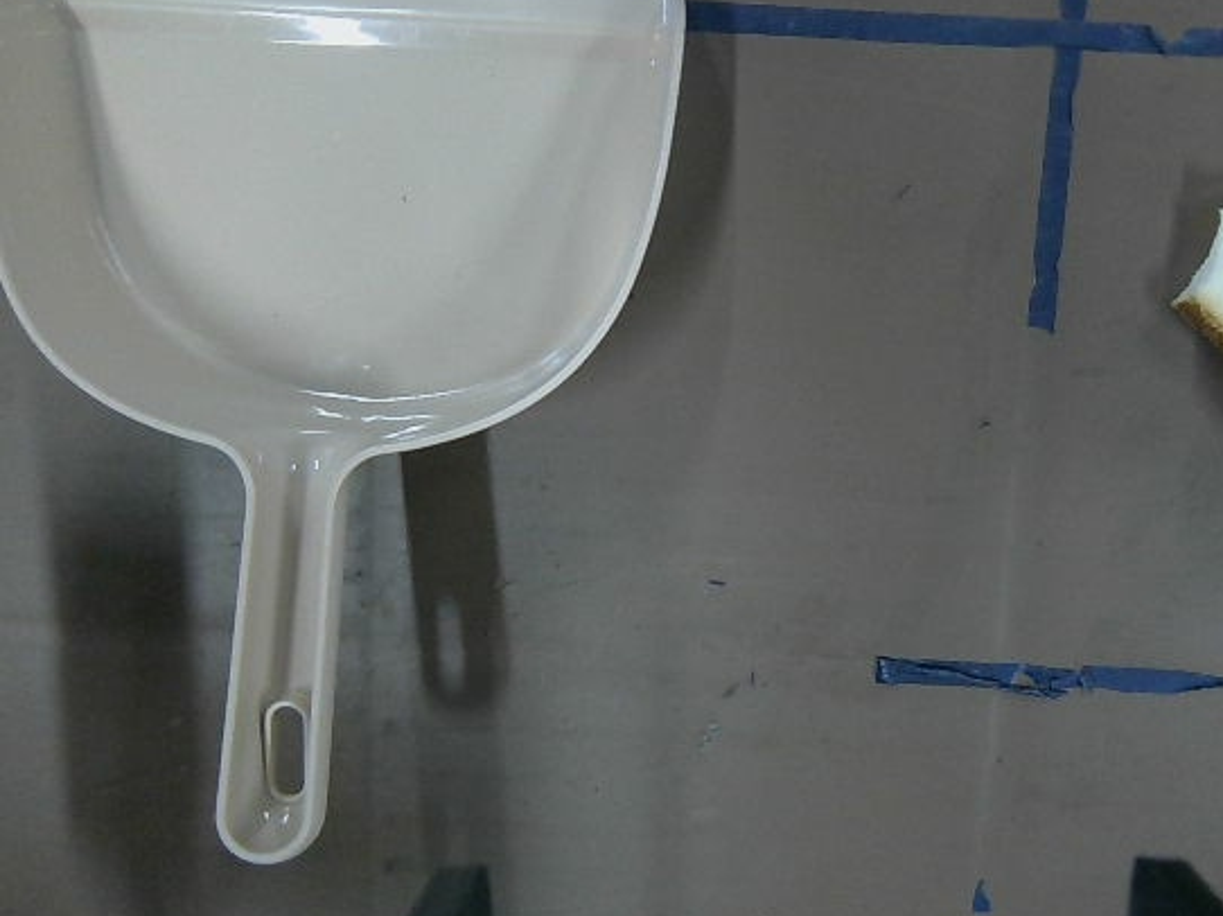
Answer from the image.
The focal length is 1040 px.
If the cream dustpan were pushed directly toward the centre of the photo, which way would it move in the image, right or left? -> Right
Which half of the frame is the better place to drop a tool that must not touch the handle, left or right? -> Right
